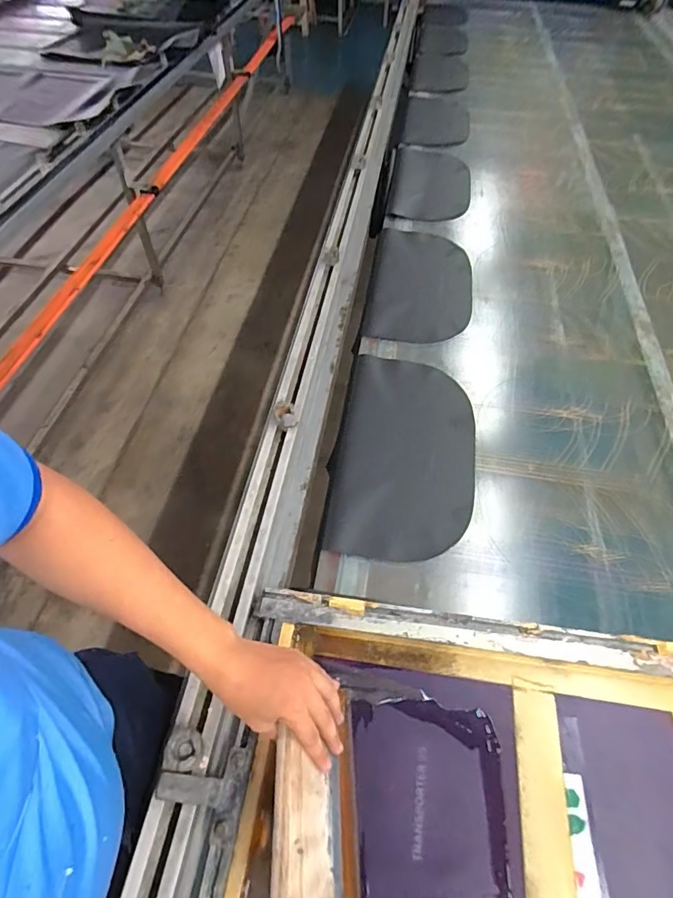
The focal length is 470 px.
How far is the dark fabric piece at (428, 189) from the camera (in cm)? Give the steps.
Edges: (390, 184), (470, 184)
True size ≈ 21.9 cm
Size in pixels = 470 - 390 = 80 px
Depth = focal length * true size / size in pixels = 470 * 21.9 / 80 = 128.7 cm
